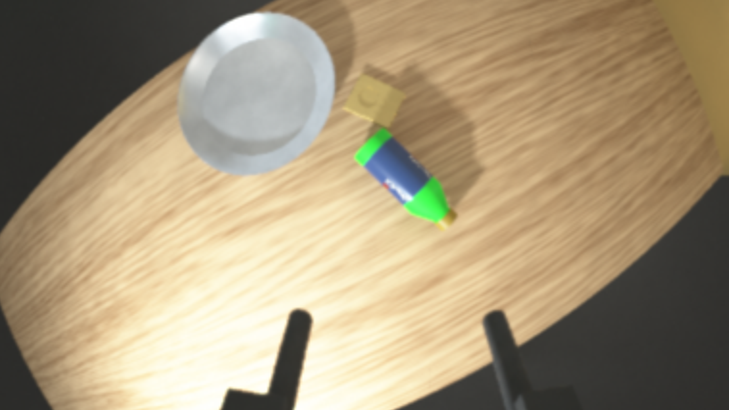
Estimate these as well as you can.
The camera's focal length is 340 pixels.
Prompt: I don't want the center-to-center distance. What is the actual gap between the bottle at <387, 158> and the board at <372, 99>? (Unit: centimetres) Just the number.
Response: 1.0

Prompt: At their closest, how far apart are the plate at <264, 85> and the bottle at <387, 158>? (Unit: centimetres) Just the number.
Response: 5.4

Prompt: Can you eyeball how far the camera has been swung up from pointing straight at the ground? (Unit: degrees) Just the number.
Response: 3

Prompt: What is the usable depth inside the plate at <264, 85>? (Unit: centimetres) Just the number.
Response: 2.6

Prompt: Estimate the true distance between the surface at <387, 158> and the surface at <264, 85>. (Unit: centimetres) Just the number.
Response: 20.8

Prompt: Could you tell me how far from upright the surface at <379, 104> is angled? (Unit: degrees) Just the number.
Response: 84

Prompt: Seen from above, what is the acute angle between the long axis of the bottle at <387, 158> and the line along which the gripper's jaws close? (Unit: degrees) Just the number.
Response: 43

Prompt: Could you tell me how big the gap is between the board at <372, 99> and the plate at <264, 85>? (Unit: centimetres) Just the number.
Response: 2.4

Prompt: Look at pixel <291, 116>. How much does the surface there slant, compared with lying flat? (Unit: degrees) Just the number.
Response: 0

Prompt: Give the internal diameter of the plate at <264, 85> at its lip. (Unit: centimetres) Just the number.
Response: 22.8

